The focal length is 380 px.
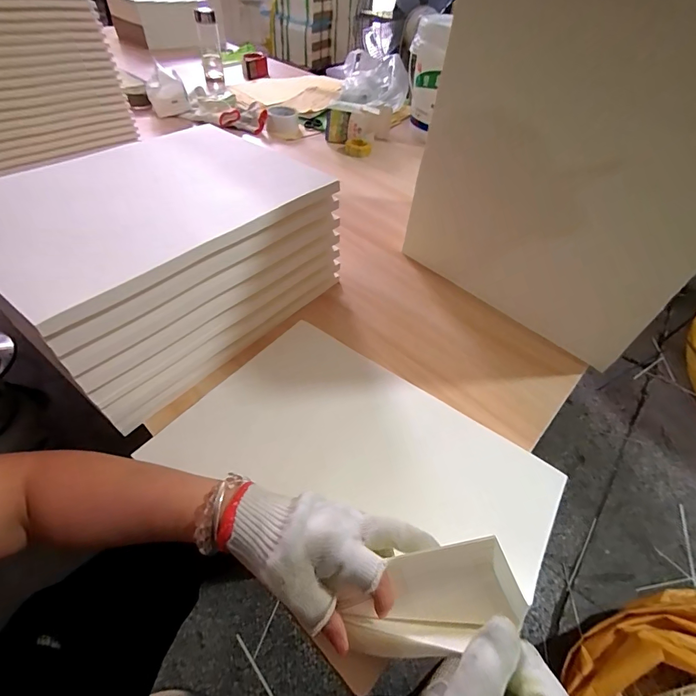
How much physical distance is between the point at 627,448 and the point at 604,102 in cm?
131.4

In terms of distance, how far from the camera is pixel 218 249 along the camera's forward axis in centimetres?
39.5

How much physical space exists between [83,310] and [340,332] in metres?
0.315

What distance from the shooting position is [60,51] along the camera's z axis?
0.709 m

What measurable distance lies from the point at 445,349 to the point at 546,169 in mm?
259

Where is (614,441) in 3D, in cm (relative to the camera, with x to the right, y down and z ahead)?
(94.7, 33.2, 133.9)

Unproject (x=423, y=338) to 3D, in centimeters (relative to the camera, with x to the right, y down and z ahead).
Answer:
(11.0, -1.3, 54.4)

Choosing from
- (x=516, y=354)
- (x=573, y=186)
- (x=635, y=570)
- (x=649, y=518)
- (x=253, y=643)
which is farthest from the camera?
(x=649, y=518)

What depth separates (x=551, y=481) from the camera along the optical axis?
39.4 centimetres

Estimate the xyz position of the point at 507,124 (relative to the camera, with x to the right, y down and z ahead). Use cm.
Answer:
(19.8, -27.6, 46.5)

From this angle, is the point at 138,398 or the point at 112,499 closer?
the point at 112,499

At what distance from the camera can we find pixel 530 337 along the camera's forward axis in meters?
0.566

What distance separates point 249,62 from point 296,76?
174 millimetres

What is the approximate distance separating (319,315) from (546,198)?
0.346m

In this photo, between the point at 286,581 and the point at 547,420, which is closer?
the point at 286,581

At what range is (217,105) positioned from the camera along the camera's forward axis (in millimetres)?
1033

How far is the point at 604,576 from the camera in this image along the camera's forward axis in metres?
1.057

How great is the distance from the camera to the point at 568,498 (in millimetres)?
1240

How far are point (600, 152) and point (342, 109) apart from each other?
2.371ft

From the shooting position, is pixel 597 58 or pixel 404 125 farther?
pixel 404 125

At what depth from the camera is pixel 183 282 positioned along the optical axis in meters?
0.383

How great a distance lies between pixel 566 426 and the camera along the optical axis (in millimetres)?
1405

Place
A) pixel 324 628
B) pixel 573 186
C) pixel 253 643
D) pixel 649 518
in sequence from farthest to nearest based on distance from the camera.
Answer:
pixel 649 518
pixel 253 643
pixel 573 186
pixel 324 628
